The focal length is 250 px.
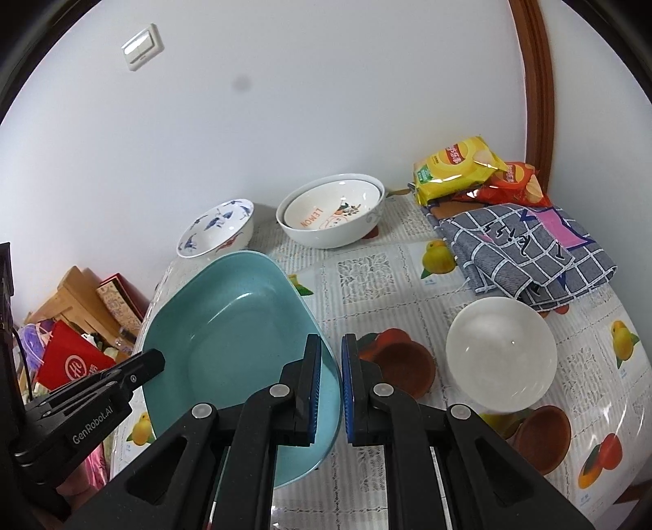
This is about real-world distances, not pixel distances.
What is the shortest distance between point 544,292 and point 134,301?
42.04 inches

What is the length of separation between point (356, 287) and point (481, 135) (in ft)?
1.515

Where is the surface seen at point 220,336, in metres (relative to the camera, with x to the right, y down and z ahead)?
(-0.077, 0.041, 0.161)

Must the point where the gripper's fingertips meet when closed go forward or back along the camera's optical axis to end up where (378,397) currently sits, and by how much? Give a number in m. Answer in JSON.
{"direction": "back", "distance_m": 0.058}

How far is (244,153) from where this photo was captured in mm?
451

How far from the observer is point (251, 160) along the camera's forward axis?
465 mm

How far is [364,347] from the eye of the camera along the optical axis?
0.967ft

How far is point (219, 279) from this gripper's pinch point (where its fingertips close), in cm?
9.2

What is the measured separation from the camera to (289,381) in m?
0.085

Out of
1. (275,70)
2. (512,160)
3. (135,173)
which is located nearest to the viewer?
(275,70)

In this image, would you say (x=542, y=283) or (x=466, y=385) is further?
(x=542, y=283)

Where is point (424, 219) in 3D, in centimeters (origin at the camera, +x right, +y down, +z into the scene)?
(17.1, -10.6, 43.0)

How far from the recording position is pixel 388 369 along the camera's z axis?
0.250 metres

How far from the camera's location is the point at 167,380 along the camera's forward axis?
0.475 feet

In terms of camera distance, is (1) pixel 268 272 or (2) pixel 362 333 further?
(2) pixel 362 333

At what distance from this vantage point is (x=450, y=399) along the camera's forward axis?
0.731ft

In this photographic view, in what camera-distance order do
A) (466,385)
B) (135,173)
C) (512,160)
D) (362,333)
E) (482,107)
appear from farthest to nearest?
(512,160)
(135,173)
(482,107)
(362,333)
(466,385)

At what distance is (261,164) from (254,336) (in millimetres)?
429

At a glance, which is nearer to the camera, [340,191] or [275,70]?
[275,70]

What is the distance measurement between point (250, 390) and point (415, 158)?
52.6 centimetres

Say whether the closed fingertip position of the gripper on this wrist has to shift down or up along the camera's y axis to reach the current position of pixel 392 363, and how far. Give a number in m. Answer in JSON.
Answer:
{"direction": "down", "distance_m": 0.054}

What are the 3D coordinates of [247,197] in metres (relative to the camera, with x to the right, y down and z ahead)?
(-0.185, -0.181, 0.521)

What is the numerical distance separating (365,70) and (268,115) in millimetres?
206

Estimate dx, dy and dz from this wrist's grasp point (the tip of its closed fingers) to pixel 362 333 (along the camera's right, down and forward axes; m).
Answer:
(0.038, 0.032, 0.180)

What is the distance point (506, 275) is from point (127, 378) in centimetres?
35.5

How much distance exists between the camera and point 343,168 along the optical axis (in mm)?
495

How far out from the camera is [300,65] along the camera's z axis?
1.101 ft
